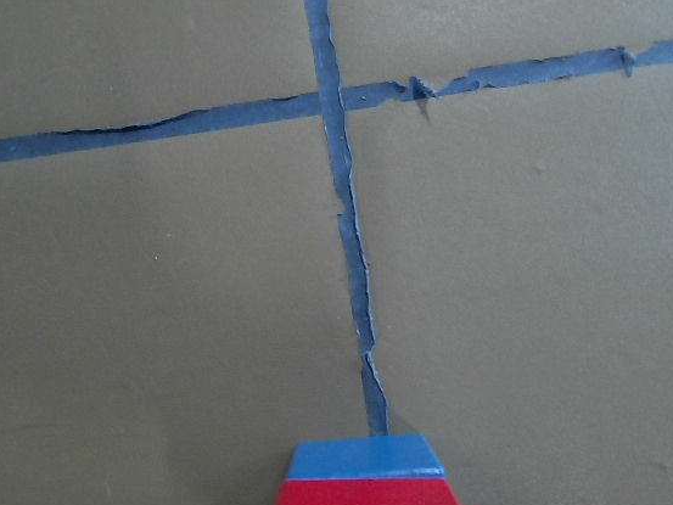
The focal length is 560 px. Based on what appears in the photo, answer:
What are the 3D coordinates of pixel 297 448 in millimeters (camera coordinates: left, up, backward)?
(15, -75, -215)

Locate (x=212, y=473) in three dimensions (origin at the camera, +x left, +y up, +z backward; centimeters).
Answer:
(4.9, -8.8, -22.4)

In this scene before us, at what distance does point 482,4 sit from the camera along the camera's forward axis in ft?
0.794

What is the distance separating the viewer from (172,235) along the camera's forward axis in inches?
9.14

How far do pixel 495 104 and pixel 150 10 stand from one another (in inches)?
6.00

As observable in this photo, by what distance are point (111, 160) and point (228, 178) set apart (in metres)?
0.050

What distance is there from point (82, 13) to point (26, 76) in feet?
0.117

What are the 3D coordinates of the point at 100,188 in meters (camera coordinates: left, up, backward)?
(0.098, 0.027, -0.234)

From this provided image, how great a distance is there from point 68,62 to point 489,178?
0.184m

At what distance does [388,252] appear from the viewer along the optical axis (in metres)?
0.232

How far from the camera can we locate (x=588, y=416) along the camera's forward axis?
22.7 cm

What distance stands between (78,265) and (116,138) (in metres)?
0.056

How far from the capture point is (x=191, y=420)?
0.226 metres

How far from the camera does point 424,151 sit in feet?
0.774

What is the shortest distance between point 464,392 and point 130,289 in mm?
142

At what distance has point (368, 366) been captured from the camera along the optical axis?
22.8 centimetres

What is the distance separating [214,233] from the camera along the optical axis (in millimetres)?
232

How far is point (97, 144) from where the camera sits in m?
0.236
